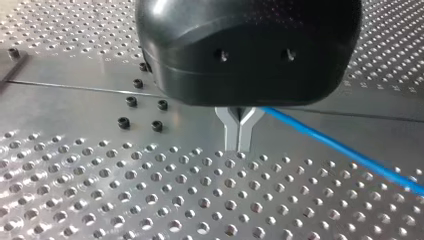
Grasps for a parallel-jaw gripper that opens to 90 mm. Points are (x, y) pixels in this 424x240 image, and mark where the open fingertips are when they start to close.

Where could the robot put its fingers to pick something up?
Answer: [[319, 151], [332, 133]]

